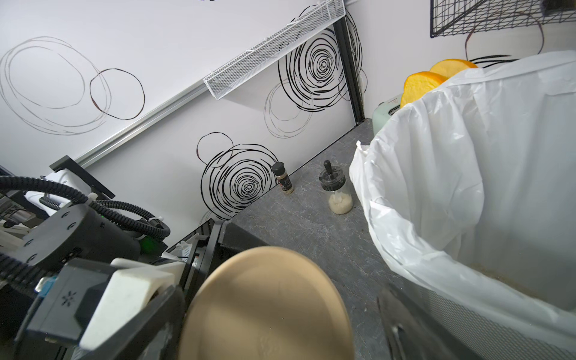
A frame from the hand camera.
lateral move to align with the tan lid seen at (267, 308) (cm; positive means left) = 0.7
